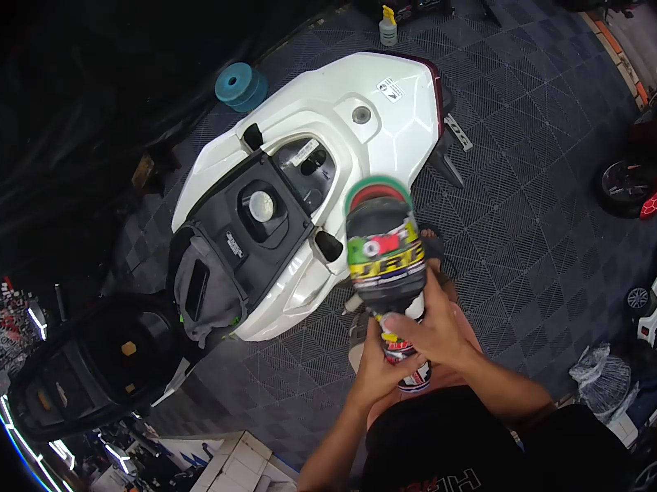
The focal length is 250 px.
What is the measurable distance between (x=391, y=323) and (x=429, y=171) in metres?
0.981

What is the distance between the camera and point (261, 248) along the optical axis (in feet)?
1.465

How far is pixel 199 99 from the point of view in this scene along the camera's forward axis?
109.1 cm

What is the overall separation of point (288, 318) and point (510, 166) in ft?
3.910

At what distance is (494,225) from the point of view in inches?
40.29

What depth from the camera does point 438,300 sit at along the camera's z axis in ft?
0.837

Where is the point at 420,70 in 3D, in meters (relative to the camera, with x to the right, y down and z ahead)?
(0.108, -0.215, 0.238)

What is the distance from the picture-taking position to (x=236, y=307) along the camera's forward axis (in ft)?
2.097

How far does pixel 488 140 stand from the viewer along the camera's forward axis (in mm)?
954

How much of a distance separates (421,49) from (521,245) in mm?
1128

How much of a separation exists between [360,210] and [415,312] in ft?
0.394

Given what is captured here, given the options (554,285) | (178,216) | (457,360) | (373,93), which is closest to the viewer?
(457,360)

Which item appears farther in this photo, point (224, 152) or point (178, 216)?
point (178, 216)

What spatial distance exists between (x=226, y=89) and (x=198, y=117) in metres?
0.297

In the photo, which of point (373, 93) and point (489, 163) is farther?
point (489, 163)

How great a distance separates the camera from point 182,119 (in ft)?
3.692

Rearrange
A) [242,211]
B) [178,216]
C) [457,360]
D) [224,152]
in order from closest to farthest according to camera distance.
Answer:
[457,360] < [224,152] < [242,211] < [178,216]

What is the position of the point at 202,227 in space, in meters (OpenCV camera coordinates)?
(-0.279, -0.040, 0.509)

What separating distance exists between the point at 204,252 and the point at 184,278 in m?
0.150

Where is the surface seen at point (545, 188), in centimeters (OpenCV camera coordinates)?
(109.8, -29.6, 90.5)

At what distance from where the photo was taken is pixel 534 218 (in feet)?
3.109

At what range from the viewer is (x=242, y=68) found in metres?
0.973

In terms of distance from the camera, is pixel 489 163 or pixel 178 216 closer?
pixel 178 216
